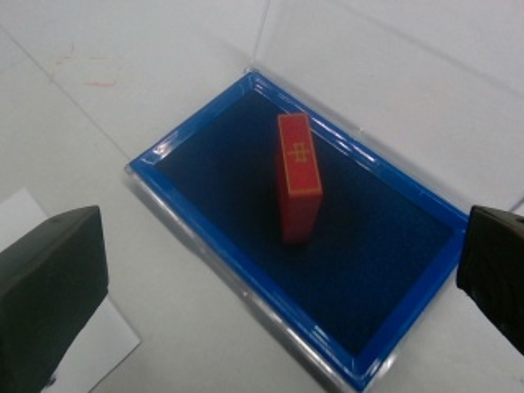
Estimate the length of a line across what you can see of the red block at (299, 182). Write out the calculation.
Actual size ≈ 5.0 cm
Edges: (299, 113), (299, 243)
Size in pixels = 243 - 113 = 130 px
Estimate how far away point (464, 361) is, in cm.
13.5
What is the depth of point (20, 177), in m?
0.18
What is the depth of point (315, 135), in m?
0.17
